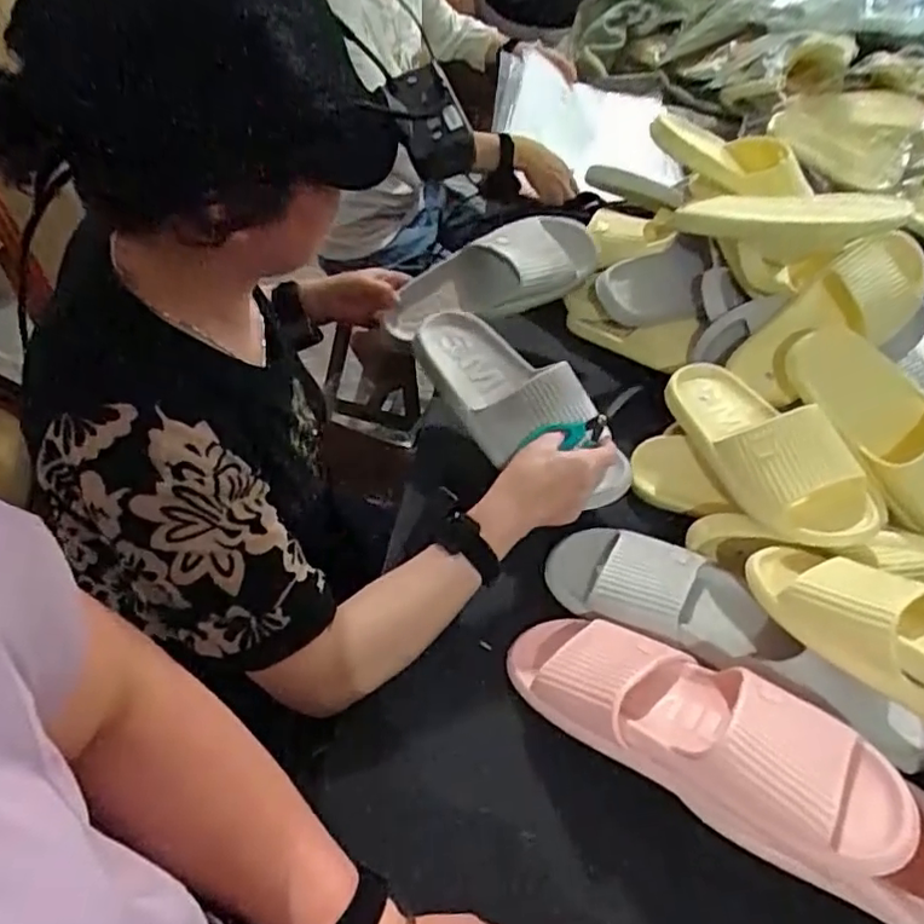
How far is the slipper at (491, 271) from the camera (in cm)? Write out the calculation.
Opposite edges: (383, 318), (596, 247)
Real size across the line of sight: about 29.0 cm
Size in the image = sqrt((596 - 383)^2 + (318 - 247)^2) = 225 px
Focal length: about 700 px
Depth = focal length * real size / size in the image = 700 * 29.0 / 225 = 90.2 cm
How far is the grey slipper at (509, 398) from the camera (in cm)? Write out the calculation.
Opposite edges: (453, 311), (597, 509)
Real size across the line of sight: about 26.5 cm
Size in the image = sqrt((597 - 453)^2 + (509 - 311)^2) = 245 px
Depth = focal length * real size / size in the image = 700 * 26.5 / 245 = 75.7 cm
